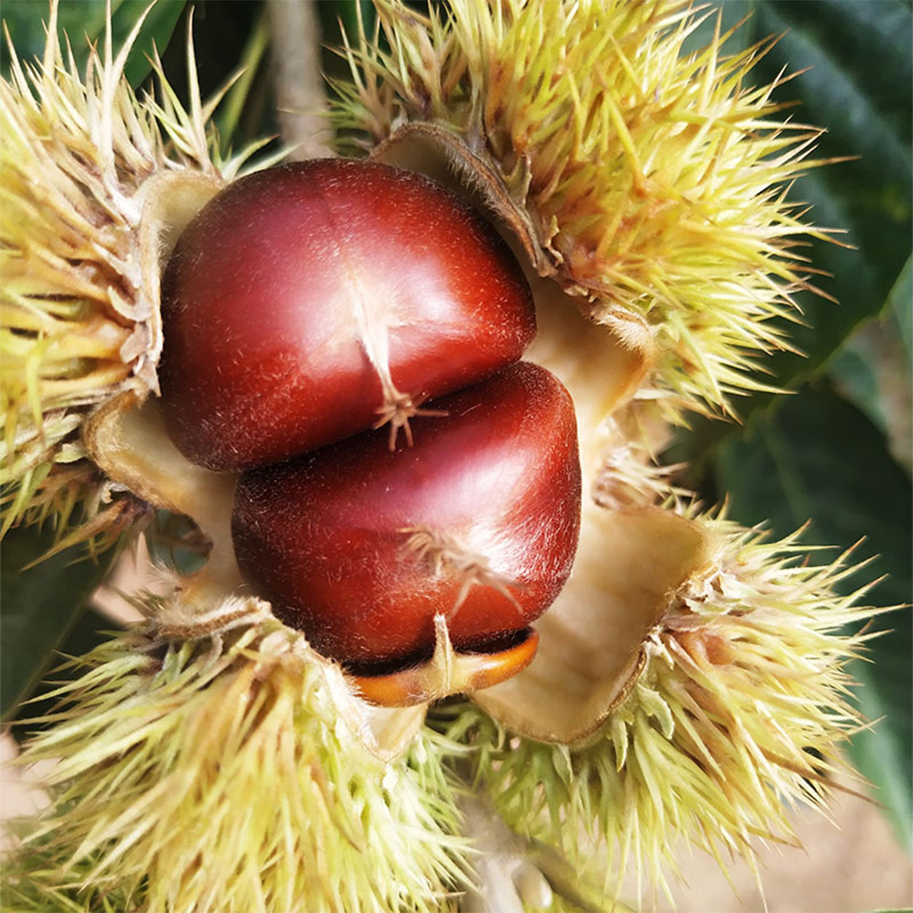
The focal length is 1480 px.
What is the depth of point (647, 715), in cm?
12.5
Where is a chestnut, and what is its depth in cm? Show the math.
Position in the image: (329, 309)
Opposite edges: (159, 372), (507, 247)
Apparent size = sqrt((507 - 159)^2 + (372 - 247)^2) = 370 px
Physical size: about 2.9 cm
Depth = focal length * physical size / apparent size = 1480 * 2.9 / 370 = 11.6 cm
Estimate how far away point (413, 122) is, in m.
0.125
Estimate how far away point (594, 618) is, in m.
0.139
